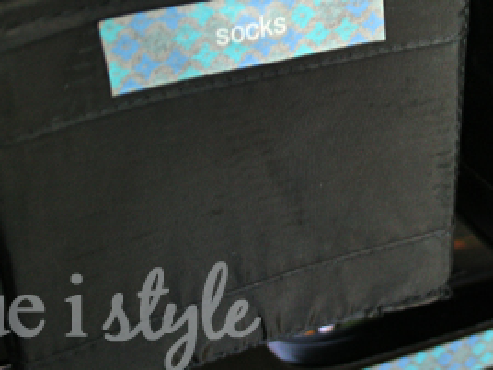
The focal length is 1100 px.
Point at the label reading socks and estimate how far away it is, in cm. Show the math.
Location: (240, 32)
Endpoints: (107, 57), (383, 2)
Span in pixels = sqrt((383 - 107)^2 + (57 - 2)^2) = 281 px
True span ≈ 9.5 cm
Depth = focal length * true span / span in pixels = 1100 * 9.5 / 281 = 37.2 cm
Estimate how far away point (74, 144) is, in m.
0.361
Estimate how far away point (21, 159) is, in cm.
35.5
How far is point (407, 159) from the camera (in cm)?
41.5
